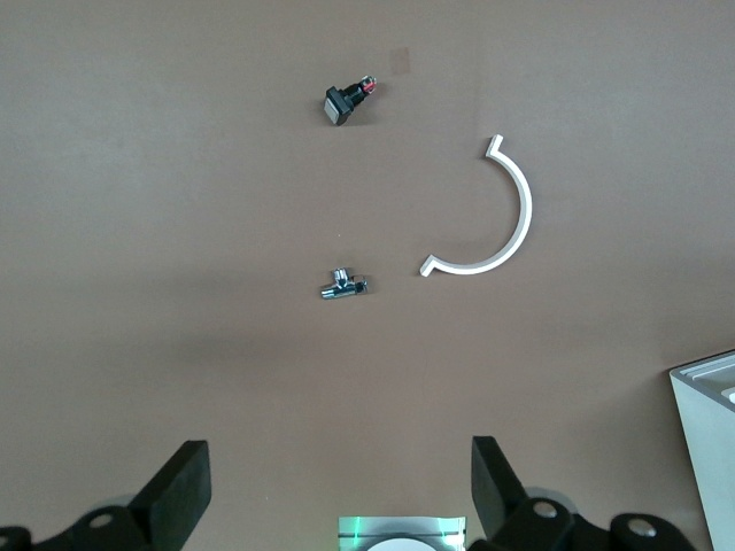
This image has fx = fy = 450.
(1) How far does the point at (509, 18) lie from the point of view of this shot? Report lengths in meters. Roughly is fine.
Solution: Around 0.52 meters.
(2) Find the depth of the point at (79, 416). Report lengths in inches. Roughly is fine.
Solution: I'd estimate 25 inches.
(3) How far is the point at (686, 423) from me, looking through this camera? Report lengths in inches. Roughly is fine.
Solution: 24 inches, roughly.
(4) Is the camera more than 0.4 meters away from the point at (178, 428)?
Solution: yes
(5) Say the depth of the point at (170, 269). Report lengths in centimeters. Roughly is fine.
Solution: Estimated at 59 centimeters.
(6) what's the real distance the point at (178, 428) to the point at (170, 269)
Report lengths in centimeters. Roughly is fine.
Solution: ~23 centimeters
